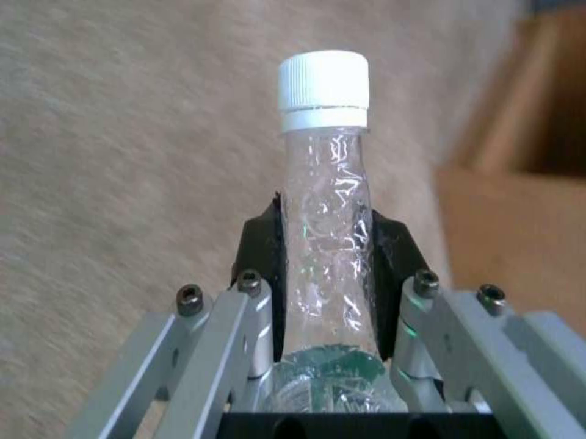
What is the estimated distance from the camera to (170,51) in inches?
7.10

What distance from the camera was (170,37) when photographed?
0.179m

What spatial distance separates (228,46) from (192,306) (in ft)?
0.535

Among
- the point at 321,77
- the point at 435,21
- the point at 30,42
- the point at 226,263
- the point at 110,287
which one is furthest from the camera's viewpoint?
the point at 435,21

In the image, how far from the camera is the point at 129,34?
16.7cm

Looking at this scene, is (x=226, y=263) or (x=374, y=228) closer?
(x=374, y=228)

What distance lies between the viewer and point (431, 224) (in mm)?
401

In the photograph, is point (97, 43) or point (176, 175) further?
point (176, 175)

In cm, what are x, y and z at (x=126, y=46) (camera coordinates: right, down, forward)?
(-9.5, -7.4, 16.7)

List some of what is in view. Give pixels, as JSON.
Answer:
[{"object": "small clear plastic bottle", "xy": [324, 244]}]

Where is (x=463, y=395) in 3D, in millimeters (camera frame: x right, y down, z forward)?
(40, 31, 68)

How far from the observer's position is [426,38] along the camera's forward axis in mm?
333

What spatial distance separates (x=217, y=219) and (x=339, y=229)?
0.138 metres

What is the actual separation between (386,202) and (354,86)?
248 mm

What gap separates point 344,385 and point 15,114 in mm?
181

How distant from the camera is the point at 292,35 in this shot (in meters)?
0.233

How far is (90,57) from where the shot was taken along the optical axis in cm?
15.9

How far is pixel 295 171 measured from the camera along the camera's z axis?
10.8 centimetres
